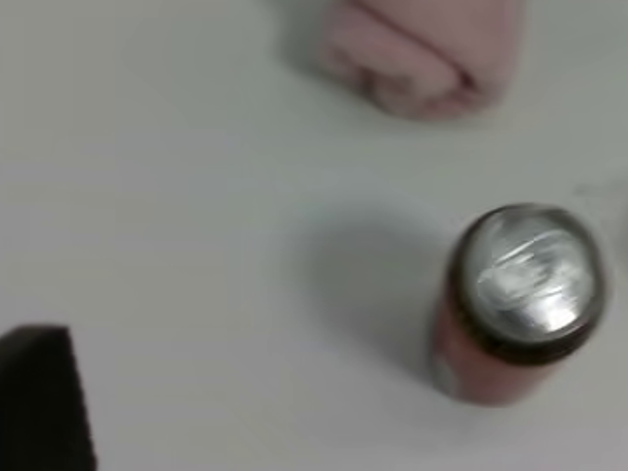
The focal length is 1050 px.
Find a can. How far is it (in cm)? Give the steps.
Pixel: (522, 302)
Opposite edges: (443, 286), (595, 326)
Apparent size = sqrt((595 - 443)**2 + (326 - 286)**2) = 157 px
True size ~ 5.8 cm
Distance from the camera = focal length * true size / apparent size = 1050 * 5.8 / 157 = 38.8 cm
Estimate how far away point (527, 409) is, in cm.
48.2
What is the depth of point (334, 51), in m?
0.497
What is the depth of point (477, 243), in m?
0.396
